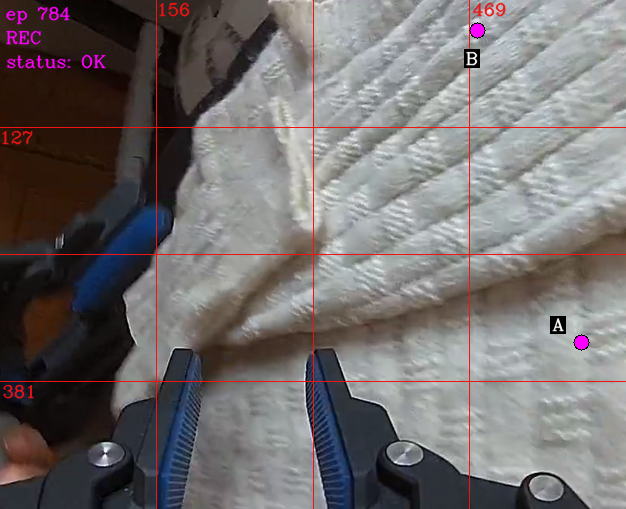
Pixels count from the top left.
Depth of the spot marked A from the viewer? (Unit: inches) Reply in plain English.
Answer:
Somewhere near 4.5 inches.
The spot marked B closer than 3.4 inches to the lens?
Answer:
no
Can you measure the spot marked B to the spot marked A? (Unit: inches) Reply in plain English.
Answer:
4.3 inches
